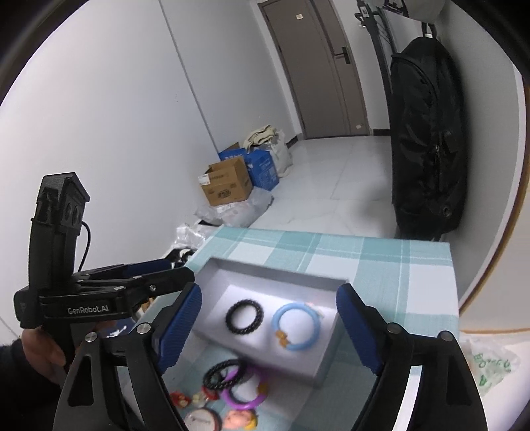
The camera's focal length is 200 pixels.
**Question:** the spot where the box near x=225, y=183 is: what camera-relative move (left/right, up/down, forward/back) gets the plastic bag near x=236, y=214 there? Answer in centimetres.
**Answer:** left 7.2 cm, up 18.6 cm, forward 2.5 cm

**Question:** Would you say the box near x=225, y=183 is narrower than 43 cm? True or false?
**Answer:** true

